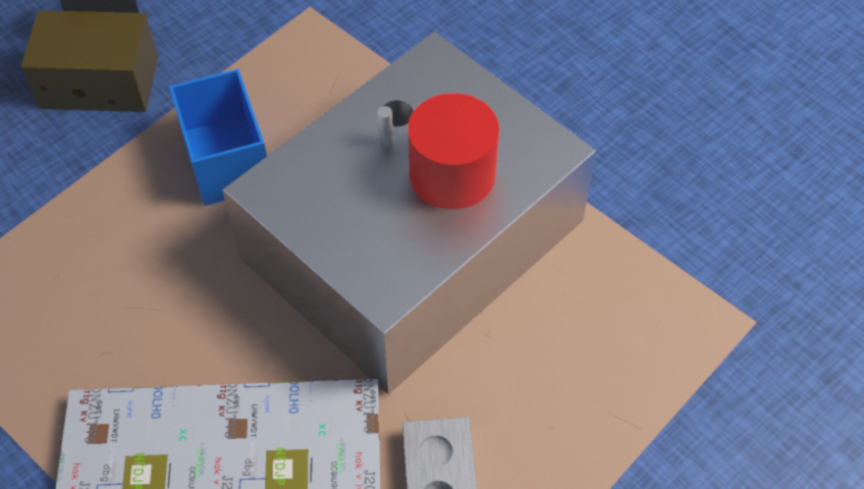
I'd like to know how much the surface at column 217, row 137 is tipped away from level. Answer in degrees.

0

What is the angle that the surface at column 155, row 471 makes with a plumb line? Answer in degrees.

90

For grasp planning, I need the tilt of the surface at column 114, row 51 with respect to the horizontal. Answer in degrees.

0

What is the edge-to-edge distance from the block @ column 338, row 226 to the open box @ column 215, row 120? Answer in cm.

2.8

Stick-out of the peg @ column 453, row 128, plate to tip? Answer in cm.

4.4

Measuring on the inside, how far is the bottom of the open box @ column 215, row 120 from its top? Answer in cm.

4.6

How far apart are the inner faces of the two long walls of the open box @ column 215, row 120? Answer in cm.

4.3

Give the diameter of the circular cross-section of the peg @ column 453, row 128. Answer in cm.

5.2

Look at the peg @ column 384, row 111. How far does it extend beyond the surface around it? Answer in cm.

2.9

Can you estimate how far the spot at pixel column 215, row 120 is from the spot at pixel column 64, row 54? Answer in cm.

11.0

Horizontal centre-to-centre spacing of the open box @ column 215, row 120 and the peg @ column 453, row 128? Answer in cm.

16.9

